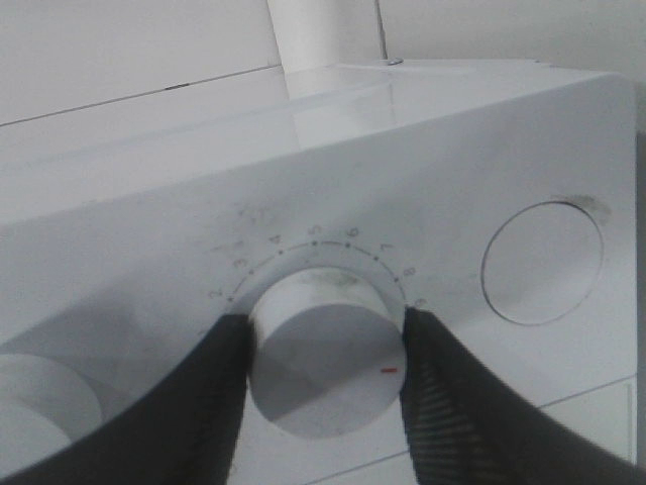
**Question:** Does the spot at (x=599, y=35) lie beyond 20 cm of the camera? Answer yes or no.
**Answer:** no

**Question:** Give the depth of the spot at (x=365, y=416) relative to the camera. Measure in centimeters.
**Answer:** Depth: 12 cm.

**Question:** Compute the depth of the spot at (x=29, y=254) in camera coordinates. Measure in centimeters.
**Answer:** 11 cm.

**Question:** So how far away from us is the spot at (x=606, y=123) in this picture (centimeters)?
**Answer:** Its depth is about 13 cm.

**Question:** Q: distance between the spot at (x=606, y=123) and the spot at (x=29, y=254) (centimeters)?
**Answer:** Straight line: 14 cm.

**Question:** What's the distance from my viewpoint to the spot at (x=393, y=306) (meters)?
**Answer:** It's about 0.13 m away.

